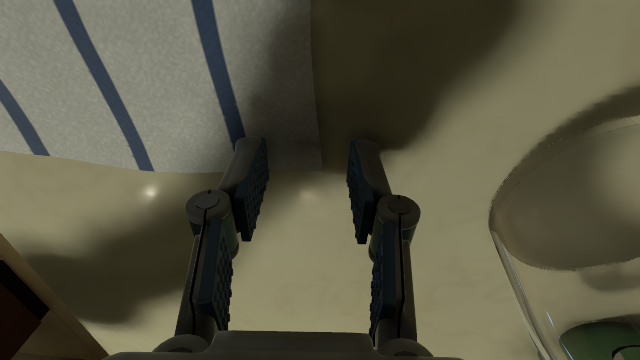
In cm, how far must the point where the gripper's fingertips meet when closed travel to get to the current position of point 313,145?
2.7

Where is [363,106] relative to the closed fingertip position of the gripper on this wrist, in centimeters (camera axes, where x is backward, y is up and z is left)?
(-0.7, 3.4, -2.7)

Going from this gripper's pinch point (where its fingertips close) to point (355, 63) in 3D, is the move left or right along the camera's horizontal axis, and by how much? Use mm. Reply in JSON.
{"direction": "right", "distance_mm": 22}

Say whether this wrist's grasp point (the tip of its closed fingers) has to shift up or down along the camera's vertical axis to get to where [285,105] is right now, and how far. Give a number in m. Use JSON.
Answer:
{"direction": "up", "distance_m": 0.035}

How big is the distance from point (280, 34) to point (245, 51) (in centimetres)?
1.8

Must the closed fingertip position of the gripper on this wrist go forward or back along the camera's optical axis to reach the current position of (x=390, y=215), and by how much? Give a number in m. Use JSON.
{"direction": "back", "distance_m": 0.037}

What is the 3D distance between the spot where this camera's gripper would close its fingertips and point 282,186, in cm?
4.5

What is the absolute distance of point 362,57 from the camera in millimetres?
130

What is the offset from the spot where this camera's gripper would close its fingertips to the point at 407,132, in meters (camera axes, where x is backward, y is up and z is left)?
(-0.014, 0.023, -0.050)

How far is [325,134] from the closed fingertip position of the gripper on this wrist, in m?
0.03

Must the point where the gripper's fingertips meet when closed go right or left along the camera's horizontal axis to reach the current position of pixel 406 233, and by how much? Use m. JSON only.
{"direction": "right", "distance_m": 0.035}

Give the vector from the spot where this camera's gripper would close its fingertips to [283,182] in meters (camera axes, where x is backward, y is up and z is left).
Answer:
(-0.040, -0.003, 0.016)

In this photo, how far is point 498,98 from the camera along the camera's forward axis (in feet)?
0.45

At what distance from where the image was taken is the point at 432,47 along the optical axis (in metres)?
0.13

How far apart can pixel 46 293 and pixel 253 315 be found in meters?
2.73

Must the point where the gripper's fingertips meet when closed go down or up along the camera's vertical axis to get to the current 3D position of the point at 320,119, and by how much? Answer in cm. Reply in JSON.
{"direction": "up", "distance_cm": 2.9}

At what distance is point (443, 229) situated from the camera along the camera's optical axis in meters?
0.19

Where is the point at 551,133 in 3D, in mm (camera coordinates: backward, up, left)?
(-145, 23, -113)

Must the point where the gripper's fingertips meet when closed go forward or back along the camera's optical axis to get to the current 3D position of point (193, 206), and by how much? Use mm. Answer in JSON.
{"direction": "back", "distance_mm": 37}

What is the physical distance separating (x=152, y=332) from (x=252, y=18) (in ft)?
1.08
